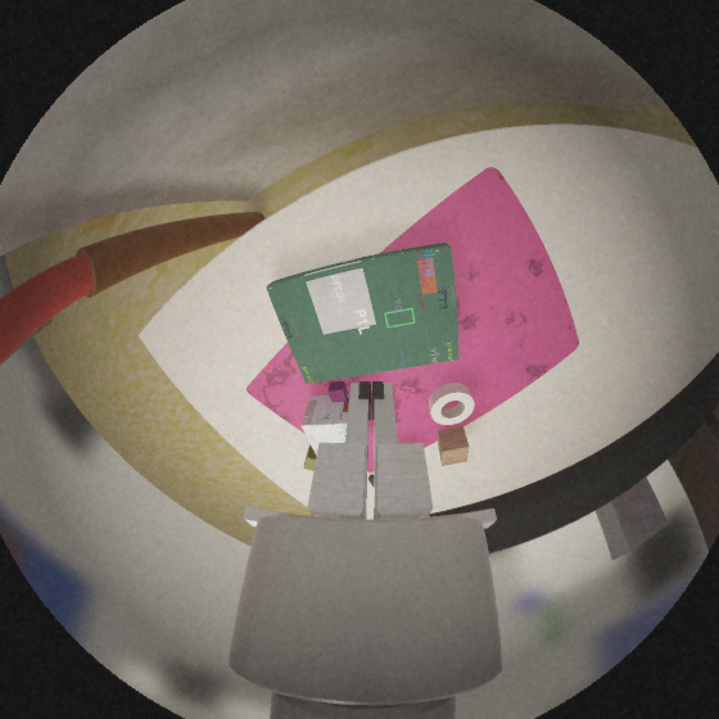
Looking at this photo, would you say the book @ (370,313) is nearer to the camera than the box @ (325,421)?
Yes
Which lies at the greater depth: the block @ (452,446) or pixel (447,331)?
block @ (452,446)
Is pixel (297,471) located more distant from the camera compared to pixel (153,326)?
Yes
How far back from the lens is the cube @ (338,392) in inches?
11.5
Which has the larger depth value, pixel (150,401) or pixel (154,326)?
pixel (150,401)
